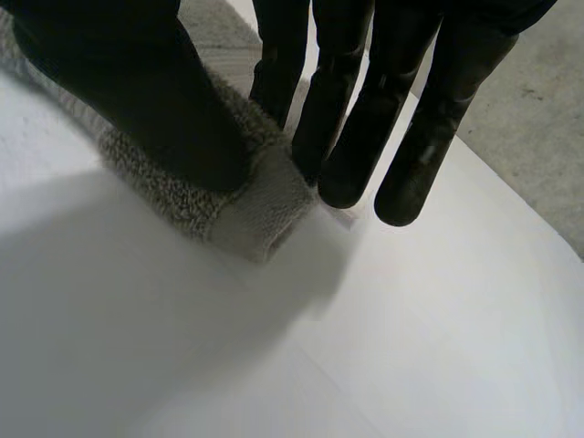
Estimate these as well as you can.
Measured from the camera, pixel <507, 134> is 54.1 cm away.
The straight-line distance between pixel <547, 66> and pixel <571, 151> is 12.6 cm.
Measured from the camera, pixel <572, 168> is 51.8 cm away.
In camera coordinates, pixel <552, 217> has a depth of 55.2 cm.
